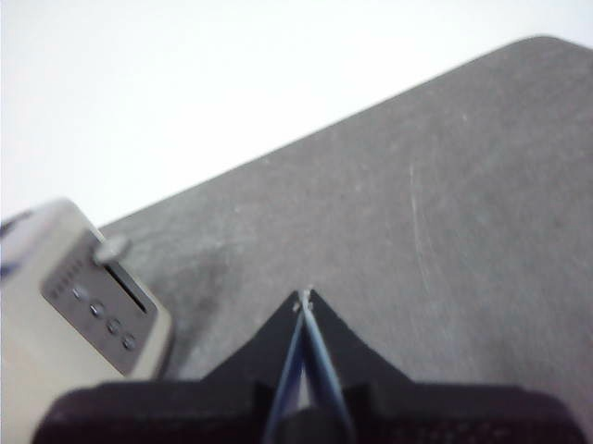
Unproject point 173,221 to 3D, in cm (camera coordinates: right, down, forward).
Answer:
(-22.7, 0.2, 73.0)

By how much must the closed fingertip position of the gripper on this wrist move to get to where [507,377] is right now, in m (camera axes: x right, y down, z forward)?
(0.126, 0.069, 0.139)

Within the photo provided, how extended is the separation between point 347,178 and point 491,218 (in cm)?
22.8

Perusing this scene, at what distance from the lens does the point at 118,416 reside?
0.172 ft

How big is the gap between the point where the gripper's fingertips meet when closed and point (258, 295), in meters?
0.331

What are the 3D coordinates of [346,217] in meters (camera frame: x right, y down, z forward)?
(0.051, -0.003, 0.493)

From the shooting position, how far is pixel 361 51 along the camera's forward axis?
694mm

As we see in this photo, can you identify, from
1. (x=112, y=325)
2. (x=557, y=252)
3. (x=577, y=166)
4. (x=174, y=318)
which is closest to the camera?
(x=557, y=252)

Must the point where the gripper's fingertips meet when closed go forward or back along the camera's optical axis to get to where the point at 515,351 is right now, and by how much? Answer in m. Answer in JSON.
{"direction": "forward", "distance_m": 0.151}

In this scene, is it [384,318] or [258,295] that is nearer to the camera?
[384,318]

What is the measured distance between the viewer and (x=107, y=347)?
0.346 m

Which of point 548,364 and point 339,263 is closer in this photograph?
point 548,364

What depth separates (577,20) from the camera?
0.654 m

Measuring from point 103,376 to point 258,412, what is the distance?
33.0 centimetres

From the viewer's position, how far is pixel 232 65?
0.711m

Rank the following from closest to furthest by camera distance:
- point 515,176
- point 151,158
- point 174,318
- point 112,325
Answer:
point 112,325 < point 515,176 < point 174,318 < point 151,158

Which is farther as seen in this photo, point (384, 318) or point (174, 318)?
point (174, 318)

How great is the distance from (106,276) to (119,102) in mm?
489

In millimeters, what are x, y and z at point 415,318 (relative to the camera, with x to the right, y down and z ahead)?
(88, 78, 330)

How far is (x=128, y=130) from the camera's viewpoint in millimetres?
781

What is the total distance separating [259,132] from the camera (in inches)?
30.56

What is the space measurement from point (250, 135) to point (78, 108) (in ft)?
1.022

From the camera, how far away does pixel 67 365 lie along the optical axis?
0.319 meters

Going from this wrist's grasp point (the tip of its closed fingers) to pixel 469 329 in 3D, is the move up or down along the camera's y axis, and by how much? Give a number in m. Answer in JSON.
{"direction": "down", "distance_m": 0.049}

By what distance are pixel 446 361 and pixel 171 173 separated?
0.675m

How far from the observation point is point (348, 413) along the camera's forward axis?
0.229 feet

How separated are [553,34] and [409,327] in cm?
60.7
